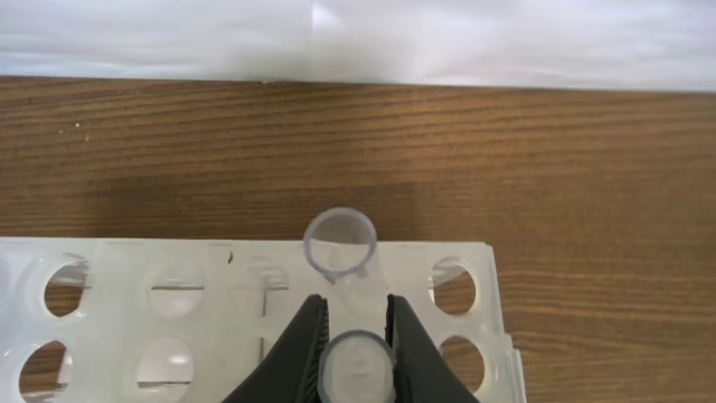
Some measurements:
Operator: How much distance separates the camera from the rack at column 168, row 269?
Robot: 12.7 cm
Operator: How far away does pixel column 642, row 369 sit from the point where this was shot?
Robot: 20.3 cm
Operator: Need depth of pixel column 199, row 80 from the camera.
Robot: 24.6 cm
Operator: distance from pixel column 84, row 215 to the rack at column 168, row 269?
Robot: 12.1 cm
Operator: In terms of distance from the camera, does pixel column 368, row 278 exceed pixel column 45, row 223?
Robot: No
